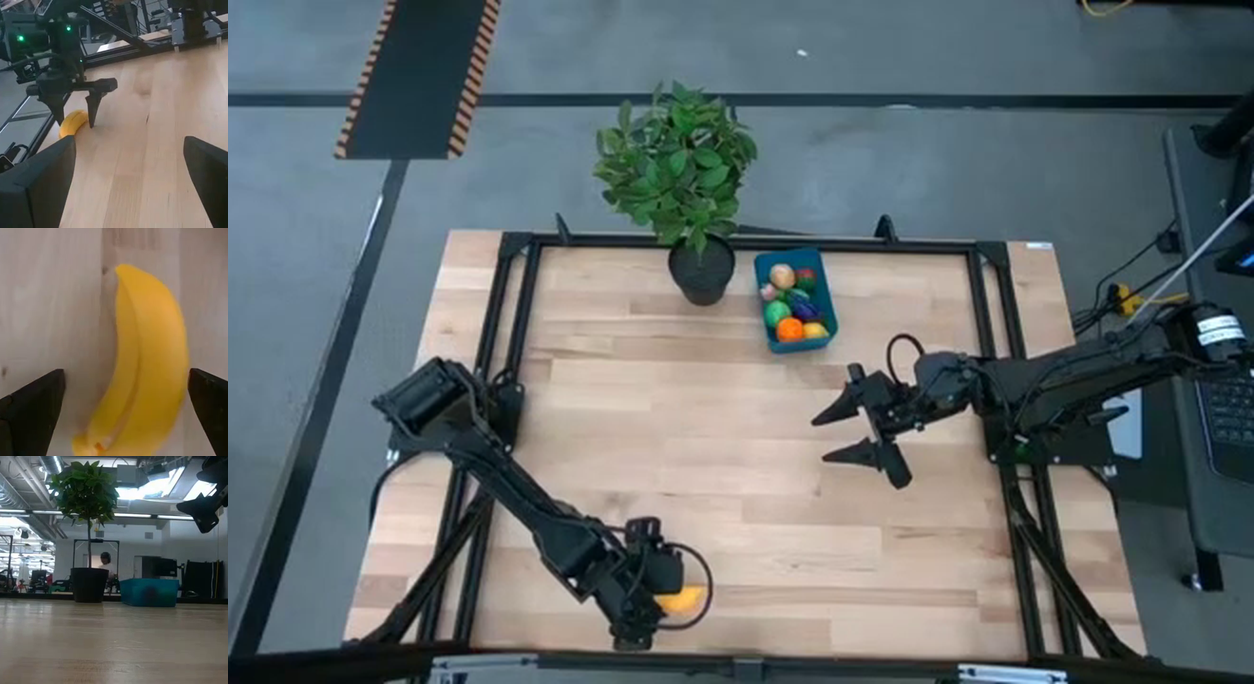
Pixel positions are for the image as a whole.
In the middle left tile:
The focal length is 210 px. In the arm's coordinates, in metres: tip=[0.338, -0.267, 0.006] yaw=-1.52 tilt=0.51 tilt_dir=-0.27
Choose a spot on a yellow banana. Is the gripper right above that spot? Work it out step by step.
Yellow banana: pixel (144, 363)
Where the gripper would land: (120, 378)
Gap right in the image ≈ 0.003 m
Gap up in the image ≈ 0.007 m
Image right, in the arm's axes = (cos(yaw), sin(yaw)) = (cos(-1.52), sin(-1.52)) = (0.051, -0.999)
Image up, in the arm's axes = (-sin(yaw), cos(yaw)) = (0.999, 0.051)
Move = gap right × image right + gap up × image up = 0.003 × (0.051, -0.999) + 0.007 × (0.999, 0.051) = (0.007, -0.003) m
Goal = tip + move = (0.338, -0.267) + (0.007, -0.003) = (0.345, -0.270) m
Distance to move = √(0.007² + (-0.003)²) = 0.008 m
Lined up (within 0.02 m)? 0.008 < 0.02, so yes
